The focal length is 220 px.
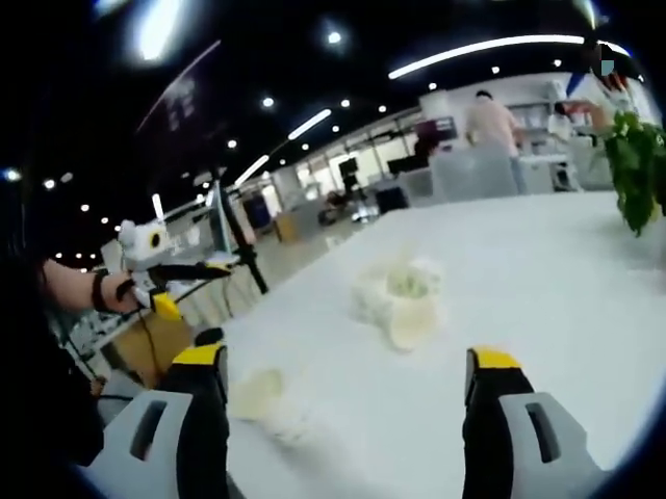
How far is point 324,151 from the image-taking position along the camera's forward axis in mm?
5184

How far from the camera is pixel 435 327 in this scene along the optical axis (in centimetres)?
30.6

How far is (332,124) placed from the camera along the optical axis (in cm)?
497.2

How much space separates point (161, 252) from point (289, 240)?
5.00 m

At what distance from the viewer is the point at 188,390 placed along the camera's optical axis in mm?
53

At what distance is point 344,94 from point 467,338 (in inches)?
181.52

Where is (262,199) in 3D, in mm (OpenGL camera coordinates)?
(-2050, 1360, -5190)

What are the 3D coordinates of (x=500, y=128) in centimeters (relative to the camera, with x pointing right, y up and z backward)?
(154.8, 124.1, -152.3)

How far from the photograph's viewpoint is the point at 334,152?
5214mm

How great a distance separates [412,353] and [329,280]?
1.239ft

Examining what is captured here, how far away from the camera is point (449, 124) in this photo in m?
2.39

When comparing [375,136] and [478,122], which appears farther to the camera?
[375,136]

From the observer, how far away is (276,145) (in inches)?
184.86

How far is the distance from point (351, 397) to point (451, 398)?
0.12m

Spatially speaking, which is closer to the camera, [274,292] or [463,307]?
[463,307]

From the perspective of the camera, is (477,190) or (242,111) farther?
(242,111)

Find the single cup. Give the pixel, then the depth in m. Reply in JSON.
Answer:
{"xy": [265, 400], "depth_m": 0.161}

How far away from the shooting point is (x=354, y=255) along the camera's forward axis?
75.4 centimetres

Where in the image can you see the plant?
(637, 166)
